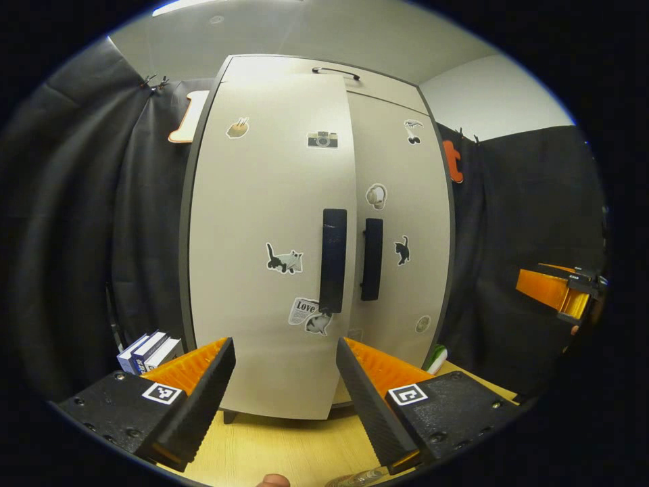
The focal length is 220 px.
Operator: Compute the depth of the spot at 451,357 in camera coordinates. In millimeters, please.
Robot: Looks like 966 millimeters.
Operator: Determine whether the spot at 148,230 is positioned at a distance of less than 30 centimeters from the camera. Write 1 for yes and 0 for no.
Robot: 0
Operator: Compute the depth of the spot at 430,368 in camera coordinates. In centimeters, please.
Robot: I'd estimate 49.1 centimeters.
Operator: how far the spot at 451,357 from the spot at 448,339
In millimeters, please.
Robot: Roughly 217 millimeters in a straight line.
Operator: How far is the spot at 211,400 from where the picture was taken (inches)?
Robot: That's 2.6 inches.
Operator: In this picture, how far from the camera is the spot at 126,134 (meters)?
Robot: I'd say 0.430 meters.
